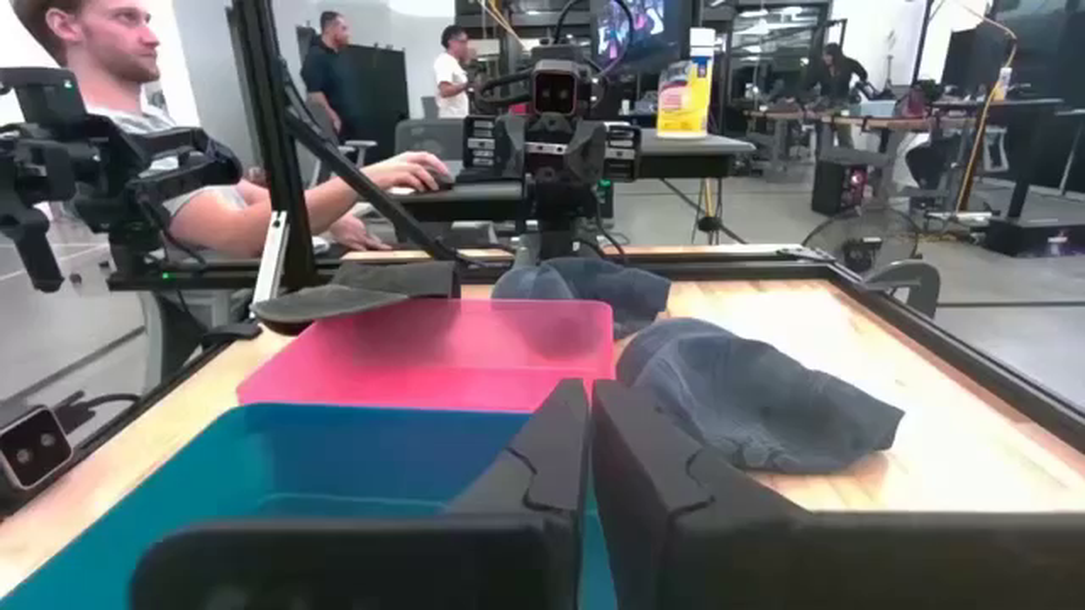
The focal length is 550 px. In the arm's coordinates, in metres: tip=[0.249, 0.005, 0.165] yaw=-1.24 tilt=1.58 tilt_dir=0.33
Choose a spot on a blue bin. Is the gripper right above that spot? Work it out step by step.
Blue bin: at (256, 475)
Where the gripper would land: below the picture
Gap right in the picture ~ -0.192 m
Gap up in the picture ~ 0.189 m
Picture right, in the arm's axes = (cos(yaw), sin(yaw)) = (cos(-1.24), sin(-1.24)) = (0.325, -0.946)
Picture up, in the arm's axes = (-sin(yaw), cos(yaw)) = (0.946, 0.325)
Move = gap right * picture right + gap up * picture up = -0.192 * (0.325, -0.946) + 0.189 * (0.946, 0.325) = (0.116, 0.243) m
Target = tip + move = (0.249, 0.005) + (0.116, 0.243) = (0.365, 0.248) m
Length of the move = sqrt(0.116**2 + 0.243**2) = 0.269 m
Lined up (within 0.02 m)? 0.269 >= 0.02, so no
